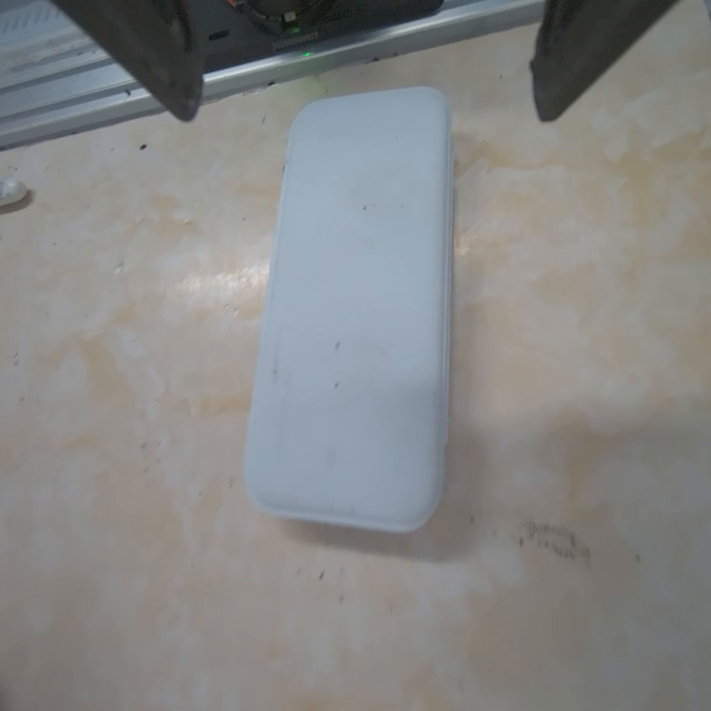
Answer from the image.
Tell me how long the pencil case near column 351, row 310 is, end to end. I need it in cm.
20.3 cm.
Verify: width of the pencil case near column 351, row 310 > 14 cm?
No.
